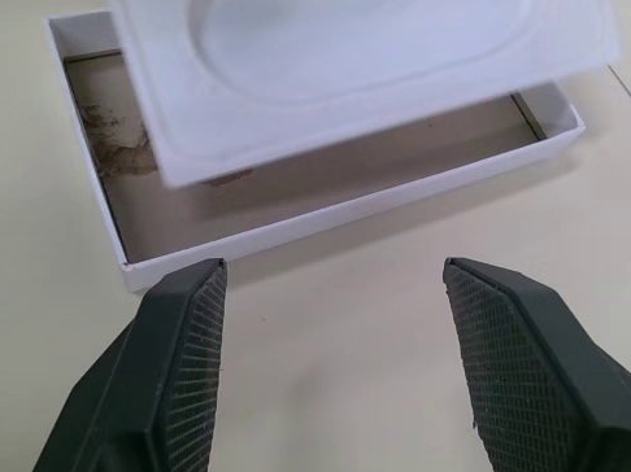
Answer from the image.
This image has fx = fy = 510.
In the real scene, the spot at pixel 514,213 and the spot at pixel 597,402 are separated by 14.7 cm, point to point.
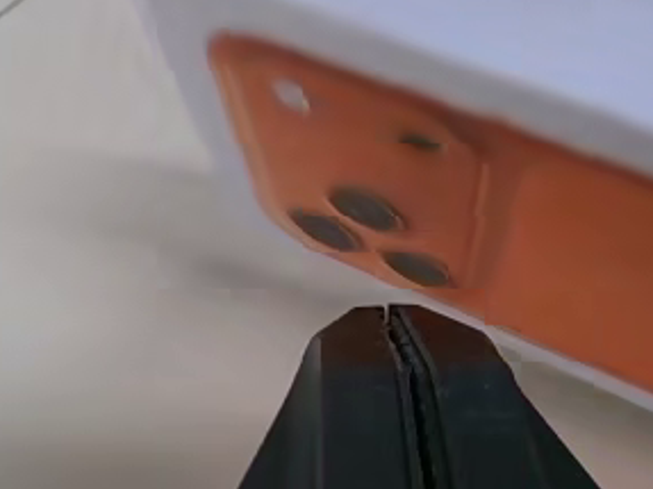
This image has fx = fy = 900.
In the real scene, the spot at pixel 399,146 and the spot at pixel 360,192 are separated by 1.2 cm, point to point.
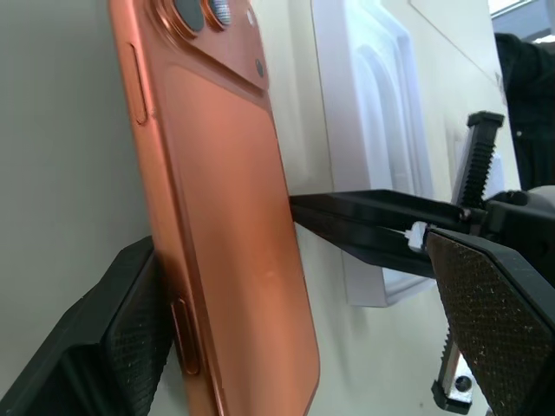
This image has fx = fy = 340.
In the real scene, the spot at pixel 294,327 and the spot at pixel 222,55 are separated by 9.6 cm, point to point.
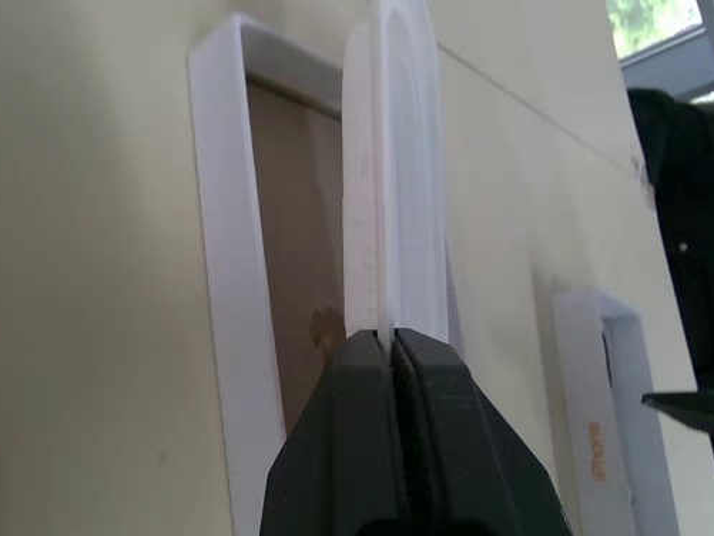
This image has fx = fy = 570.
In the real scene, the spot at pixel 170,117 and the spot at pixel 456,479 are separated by 12.0 cm, point to point.
